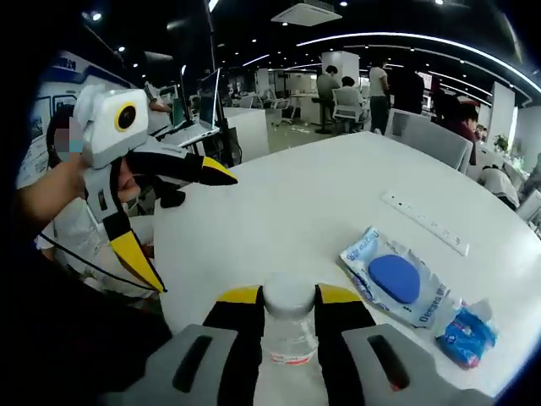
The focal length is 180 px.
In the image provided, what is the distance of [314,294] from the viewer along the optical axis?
100 millimetres

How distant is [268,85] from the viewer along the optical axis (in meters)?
4.63

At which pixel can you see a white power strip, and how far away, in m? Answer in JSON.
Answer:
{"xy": [423, 223], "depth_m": 0.357}

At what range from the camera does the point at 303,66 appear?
14.212ft

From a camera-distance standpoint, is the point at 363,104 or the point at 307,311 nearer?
the point at 307,311

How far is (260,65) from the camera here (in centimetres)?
448.2

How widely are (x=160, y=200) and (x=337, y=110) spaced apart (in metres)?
2.95

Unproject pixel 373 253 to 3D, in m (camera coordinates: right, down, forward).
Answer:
(0.167, 0.089, 0.301)

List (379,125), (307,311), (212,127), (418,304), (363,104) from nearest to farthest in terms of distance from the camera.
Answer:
(307,311), (418,304), (212,127), (379,125), (363,104)

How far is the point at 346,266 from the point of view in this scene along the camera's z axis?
285mm

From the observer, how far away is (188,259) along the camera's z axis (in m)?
0.33

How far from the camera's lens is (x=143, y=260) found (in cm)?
8.9

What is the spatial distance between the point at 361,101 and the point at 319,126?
4.606 ft

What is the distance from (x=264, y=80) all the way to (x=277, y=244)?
5.82m

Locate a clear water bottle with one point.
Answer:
(287, 348)

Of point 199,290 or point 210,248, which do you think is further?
point 210,248

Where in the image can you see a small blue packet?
(465, 325)

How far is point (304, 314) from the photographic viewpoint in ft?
0.31

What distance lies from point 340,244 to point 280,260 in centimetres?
12.3

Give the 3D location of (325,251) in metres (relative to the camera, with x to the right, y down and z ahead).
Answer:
(0.080, 0.088, 0.331)

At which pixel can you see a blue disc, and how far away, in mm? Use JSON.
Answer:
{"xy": [394, 277], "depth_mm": 249}
